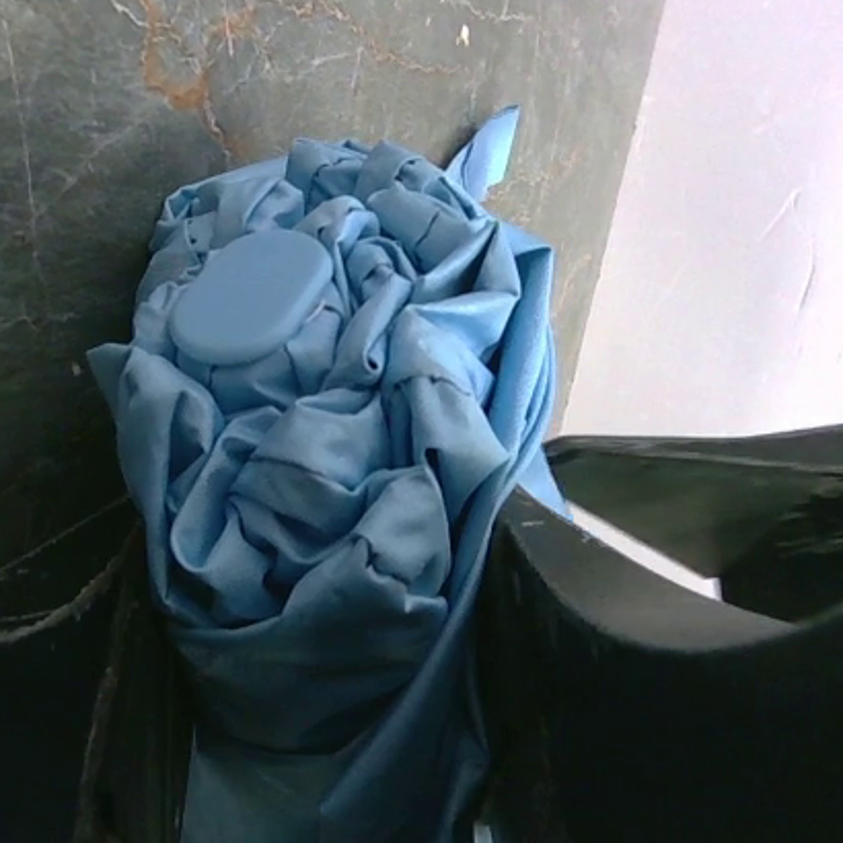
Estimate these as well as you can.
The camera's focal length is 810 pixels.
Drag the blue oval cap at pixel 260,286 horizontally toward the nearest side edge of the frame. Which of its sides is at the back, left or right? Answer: Right
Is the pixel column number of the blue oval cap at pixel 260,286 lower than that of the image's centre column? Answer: Yes
